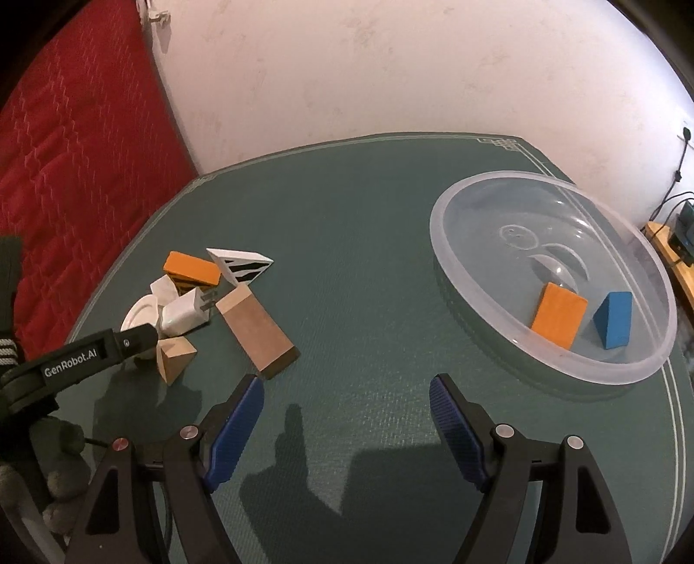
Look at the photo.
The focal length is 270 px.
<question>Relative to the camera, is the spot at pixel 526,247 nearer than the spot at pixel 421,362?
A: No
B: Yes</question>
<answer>A</answer>
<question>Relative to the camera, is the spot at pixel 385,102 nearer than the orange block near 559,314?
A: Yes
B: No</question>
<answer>B</answer>
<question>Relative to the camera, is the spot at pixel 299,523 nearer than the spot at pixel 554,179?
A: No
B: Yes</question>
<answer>B</answer>
